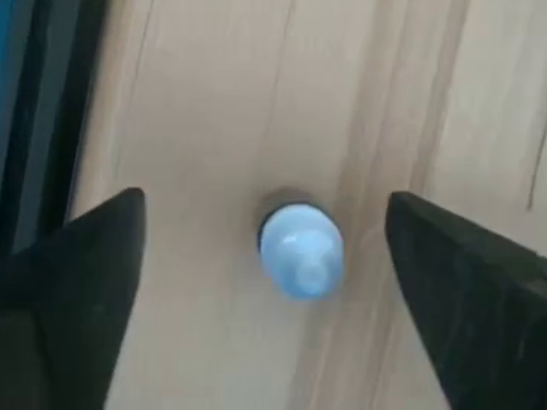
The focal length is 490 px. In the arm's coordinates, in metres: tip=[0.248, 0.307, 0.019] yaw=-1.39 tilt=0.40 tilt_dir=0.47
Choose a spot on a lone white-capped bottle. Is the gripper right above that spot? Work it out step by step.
Lone white-capped bottle: pixel (302, 250)
Where the gripper would land: (271, 210)
Gap right in the image ≈ 0.007 m
Gap up in the image ≈ -0.006 m
Image right, in the arm's axes = (cos(yaw), sin(yaw)) = (cos(-1.39), sin(-1.39)) = (0.180, -0.984)
Image up, in the arm's axes = (-sin(yaw), cos(yaw)) = (0.984, 0.180)
Move = gap right × image right + gap up × image up = 0.007 × (0.180, -0.984) + (-0.006) × (0.984, 0.180) = (-0.005, -0.008) m
Goal = tip + move = (0.248, 0.307) + (-0.005, -0.008) = (0.243, 0.299) m
Distance to move = √((-0.005)² + (-0.008)²) = 0.009 m
Lined up (within 0.02 m)? 0.009 < 0.02, so yes
